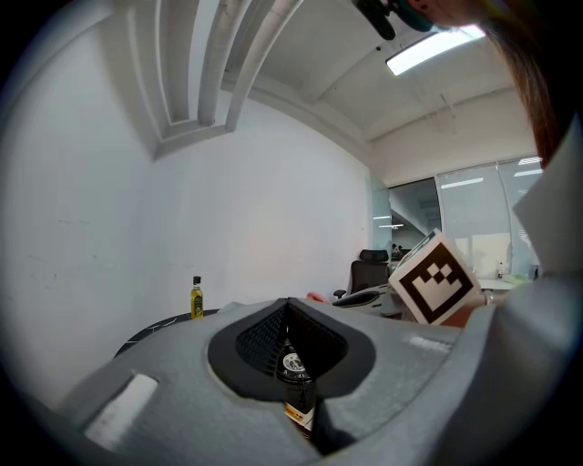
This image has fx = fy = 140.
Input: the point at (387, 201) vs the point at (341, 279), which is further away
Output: the point at (387, 201)
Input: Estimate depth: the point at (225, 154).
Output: about 0.97 metres
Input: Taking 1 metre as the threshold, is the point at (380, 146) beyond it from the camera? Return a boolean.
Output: true
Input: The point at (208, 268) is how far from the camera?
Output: about 0.88 metres
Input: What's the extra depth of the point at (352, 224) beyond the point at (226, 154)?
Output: about 0.75 metres
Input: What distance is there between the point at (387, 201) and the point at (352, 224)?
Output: about 1.44 metres
